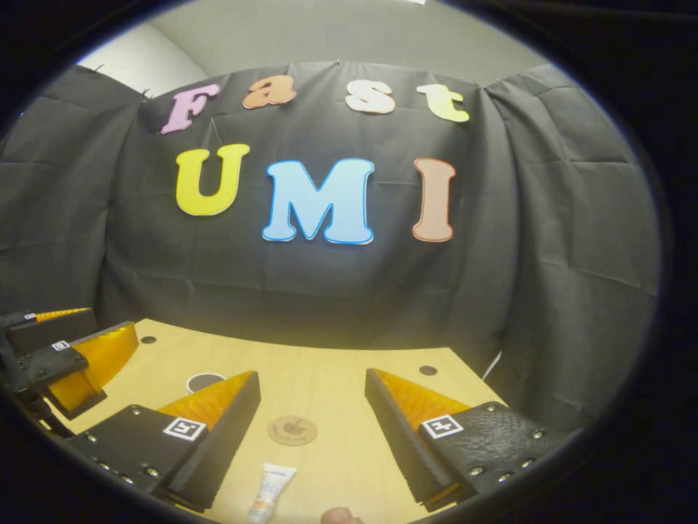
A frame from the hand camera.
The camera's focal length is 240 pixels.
point [350, 144] camera depth	68 cm
point [363, 177] depth value	68 cm
closer to camera (point [482, 326] vs the round brown coaster near [292, 430])	The round brown coaster near [292, 430]
